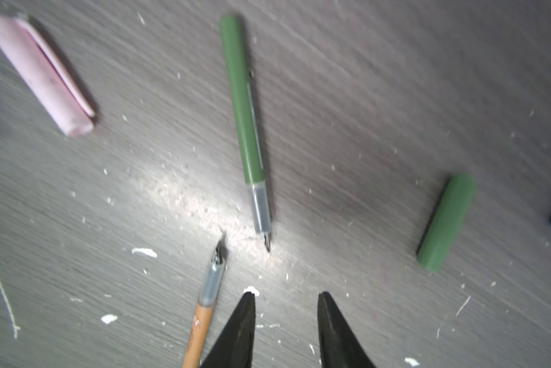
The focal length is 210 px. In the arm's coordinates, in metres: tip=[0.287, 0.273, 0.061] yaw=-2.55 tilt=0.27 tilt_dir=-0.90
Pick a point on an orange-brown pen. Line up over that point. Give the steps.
Orange-brown pen: pixel (206, 310)
Spot straight below the gripper: (287, 246)
Offset right in the picture ≈ -0.053 m
Offset up in the picture ≈ -0.037 m
Picture right, in the arm's axes = (cos(yaw), sin(yaw)) = (cos(-2.55), sin(-2.55)) = (-0.830, -0.558)
Picture up, in the arm's axes = (-sin(yaw), cos(yaw)) = (0.558, -0.830)
Move = offset right × picture right + offset up × picture up = -0.053 × (-0.830, -0.558) + (-0.037) × (0.558, -0.830) = (0.023, 0.060) m
New position = tip + move = (0.287, 0.273) + (0.023, 0.060) = (0.310, 0.333) m
Distance to move = √(0.023² + 0.060²) = 0.064 m
Already lined up (within 0.02 m)? 0.064 ≥ 0.02, so no
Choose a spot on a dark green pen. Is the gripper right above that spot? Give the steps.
Dark green pen: pixel (244, 115)
Spot straight below the gripper: (287, 246)
Offset right in the picture ≈ -0.023 m
Offset up in the picture ≈ 0.078 m
Picture right, in the arm's axes = (cos(yaw), sin(yaw)) = (cos(-2.55), sin(-2.55)) = (-0.830, -0.558)
Picture up, in the arm's axes = (-sin(yaw), cos(yaw)) = (0.558, -0.830)
Move = offset right × picture right + offset up × picture up = -0.023 × (-0.830, -0.558) + 0.078 × (0.558, -0.830) = (0.063, -0.052) m
New position = tip + move = (0.287, 0.273) + (0.063, -0.052) = (0.350, 0.221) m
Distance to move = √(0.063² + (-0.052)²) = 0.082 m
Lined up (within 0.02 m)? 0.082 ≥ 0.02, so no
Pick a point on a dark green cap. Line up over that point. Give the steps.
Dark green cap: pixel (446, 222)
Spot straight below the gripper: (287, 246)
Offset right in the picture ≈ 0.098 m
Offset up in the picture ≈ 0.020 m
Picture right, in the arm's axes = (cos(yaw), sin(yaw)) = (cos(-2.55), sin(-2.55)) = (-0.830, -0.558)
Picture up, in the arm's axes = (-sin(yaw), cos(yaw)) = (0.558, -0.830)
Move = offset right × picture right + offset up × picture up = 0.098 × (-0.830, -0.558) + 0.020 × (0.558, -0.830) = (-0.070, -0.071) m
New position = tip + move = (0.287, 0.273) + (-0.070, -0.071) = (0.217, 0.202) m
Distance to move = √((-0.070)² + (-0.071)²) = 0.100 m
Already lined up (within 0.02 m)? 0.100 ≥ 0.02, so no
